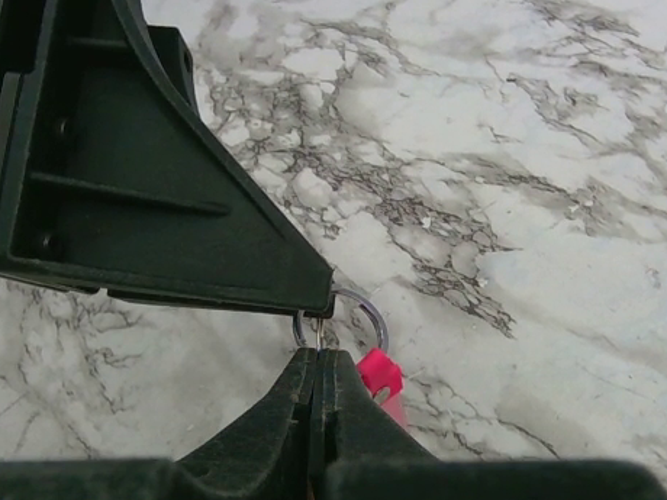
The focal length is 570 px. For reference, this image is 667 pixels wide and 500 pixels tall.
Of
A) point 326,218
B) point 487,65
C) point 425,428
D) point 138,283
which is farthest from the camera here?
point 487,65

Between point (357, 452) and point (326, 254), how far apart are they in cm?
26.7

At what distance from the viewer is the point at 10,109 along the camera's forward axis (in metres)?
0.143

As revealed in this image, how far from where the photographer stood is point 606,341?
0.277 meters

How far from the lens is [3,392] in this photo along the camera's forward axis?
32.7 centimetres

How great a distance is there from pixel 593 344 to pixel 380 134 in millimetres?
206

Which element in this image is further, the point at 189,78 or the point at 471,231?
the point at 471,231

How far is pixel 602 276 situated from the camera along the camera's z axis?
0.301m

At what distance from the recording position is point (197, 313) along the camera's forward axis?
0.336 m

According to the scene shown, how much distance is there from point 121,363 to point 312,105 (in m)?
0.235

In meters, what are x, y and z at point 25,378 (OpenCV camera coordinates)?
(-0.180, 0.075, 0.330)

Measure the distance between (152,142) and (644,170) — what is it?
0.300m

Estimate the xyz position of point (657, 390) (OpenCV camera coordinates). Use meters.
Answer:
(0.151, 0.065, 0.256)

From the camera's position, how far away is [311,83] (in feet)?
1.511

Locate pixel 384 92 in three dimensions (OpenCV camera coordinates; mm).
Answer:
(39, -118, 436)

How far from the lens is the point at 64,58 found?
0.152 m

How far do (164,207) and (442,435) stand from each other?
176mm

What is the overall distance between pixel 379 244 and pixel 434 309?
0.057 meters

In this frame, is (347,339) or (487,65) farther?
(487,65)

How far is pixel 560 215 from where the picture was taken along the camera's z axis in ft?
1.089

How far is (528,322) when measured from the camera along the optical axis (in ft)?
0.956

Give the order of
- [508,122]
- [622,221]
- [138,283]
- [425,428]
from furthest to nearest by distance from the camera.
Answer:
1. [508,122]
2. [622,221]
3. [425,428]
4. [138,283]
